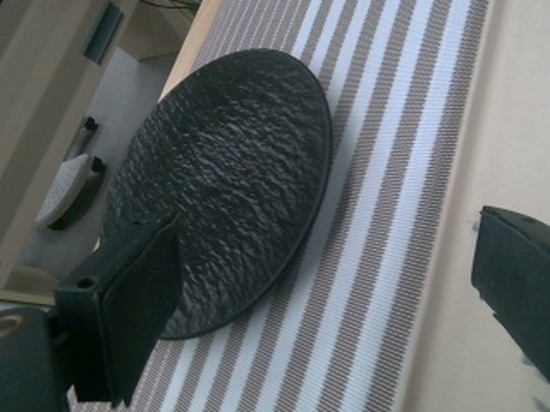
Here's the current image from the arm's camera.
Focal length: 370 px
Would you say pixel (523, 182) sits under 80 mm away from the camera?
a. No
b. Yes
a
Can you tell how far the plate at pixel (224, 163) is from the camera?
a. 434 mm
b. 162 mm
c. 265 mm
c
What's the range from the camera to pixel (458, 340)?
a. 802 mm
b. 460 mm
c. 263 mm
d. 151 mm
d
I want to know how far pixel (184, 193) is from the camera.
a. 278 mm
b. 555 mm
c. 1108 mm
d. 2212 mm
a
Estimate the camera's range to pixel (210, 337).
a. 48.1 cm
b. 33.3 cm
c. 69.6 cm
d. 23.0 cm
d
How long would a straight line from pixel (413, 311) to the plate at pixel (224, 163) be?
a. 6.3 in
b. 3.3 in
a
